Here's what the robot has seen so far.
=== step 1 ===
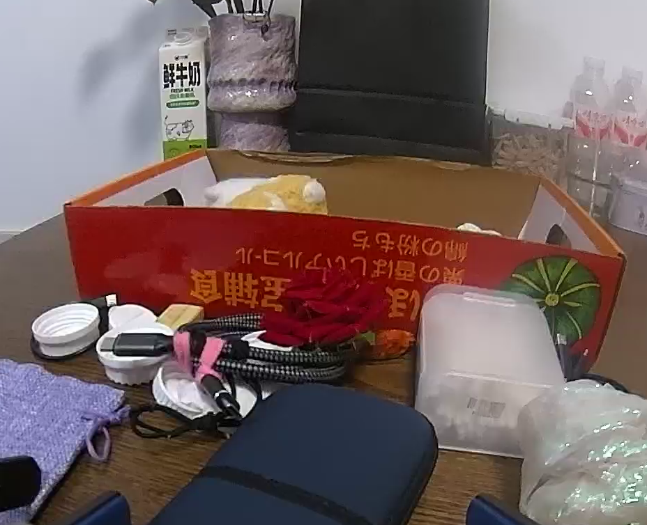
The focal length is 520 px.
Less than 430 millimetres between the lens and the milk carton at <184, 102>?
nope

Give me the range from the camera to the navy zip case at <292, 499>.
140 millimetres

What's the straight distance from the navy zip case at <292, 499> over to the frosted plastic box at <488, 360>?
102 millimetres

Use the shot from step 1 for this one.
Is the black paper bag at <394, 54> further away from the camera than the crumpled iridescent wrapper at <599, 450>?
yep

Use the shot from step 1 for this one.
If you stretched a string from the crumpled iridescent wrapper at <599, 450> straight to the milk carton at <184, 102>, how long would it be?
743 millimetres

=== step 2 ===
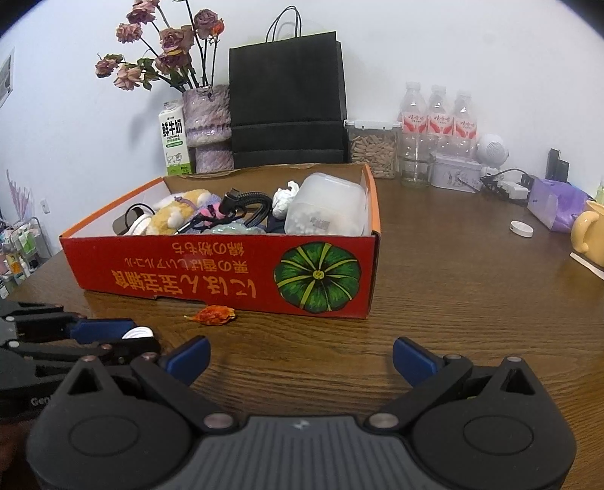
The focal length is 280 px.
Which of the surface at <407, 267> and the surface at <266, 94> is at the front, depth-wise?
the surface at <407, 267>

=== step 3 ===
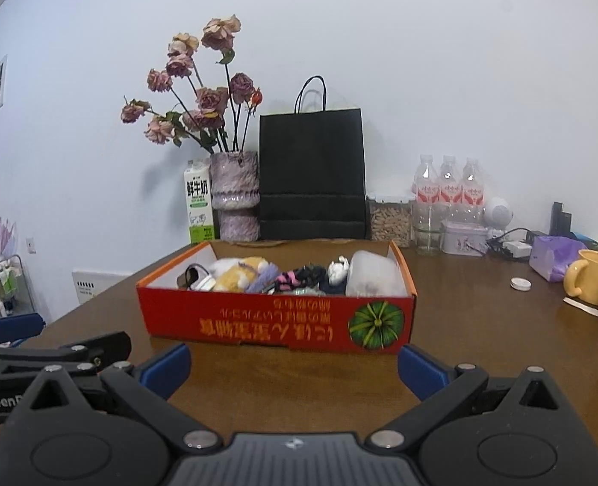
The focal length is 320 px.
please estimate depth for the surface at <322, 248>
533 millimetres

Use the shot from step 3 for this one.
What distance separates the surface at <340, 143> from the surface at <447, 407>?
682 millimetres

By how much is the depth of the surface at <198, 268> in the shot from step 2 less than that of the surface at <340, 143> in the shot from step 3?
488 millimetres

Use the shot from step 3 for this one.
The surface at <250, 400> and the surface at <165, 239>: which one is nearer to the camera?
the surface at <250, 400>

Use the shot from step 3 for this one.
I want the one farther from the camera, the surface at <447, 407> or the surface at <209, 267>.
the surface at <209, 267>

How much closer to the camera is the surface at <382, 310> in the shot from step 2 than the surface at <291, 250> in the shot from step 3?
327 millimetres

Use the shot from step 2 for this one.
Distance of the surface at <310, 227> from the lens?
228 millimetres

